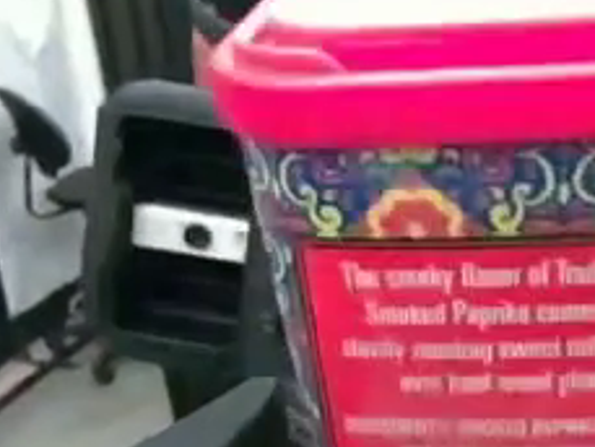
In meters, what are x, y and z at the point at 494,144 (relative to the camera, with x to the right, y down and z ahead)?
(0.016, -0.006, 0.067)

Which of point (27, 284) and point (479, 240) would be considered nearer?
point (479, 240)

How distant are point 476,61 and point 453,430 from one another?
36 mm

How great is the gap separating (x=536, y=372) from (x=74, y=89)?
3750 millimetres

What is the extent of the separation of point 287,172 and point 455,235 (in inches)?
0.59

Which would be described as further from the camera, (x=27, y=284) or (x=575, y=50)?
(x=27, y=284)

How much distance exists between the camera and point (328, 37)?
7.0cm

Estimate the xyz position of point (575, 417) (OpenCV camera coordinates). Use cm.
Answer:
(2.7, 1.9, 7.7)

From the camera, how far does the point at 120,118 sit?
187mm

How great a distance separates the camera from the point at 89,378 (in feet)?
10.032

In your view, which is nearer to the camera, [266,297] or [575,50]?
[575,50]

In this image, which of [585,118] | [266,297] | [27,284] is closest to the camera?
[585,118]

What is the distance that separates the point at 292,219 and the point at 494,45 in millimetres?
22

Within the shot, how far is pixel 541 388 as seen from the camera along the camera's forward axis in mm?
77

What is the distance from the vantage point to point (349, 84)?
6.8 cm

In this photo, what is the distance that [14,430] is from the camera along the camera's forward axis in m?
2.782

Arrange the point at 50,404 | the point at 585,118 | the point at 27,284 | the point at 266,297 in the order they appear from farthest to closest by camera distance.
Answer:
the point at 27,284
the point at 50,404
the point at 266,297
the point at 585,118

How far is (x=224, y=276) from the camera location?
201 mm

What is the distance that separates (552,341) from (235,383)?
0.398 feet

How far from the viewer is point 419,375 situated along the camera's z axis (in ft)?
0.258

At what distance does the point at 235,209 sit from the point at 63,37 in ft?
11.972

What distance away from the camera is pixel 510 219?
70mm

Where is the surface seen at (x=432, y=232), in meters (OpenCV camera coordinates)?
(0.012, 0.001, 0.072)
